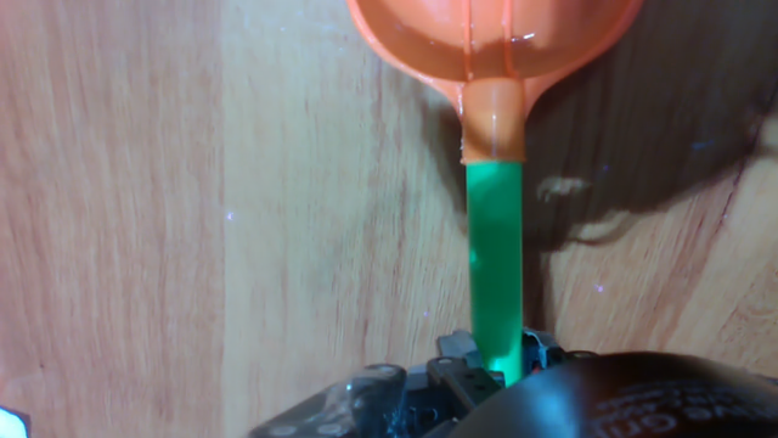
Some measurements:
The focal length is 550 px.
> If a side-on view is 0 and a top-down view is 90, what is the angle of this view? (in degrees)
56
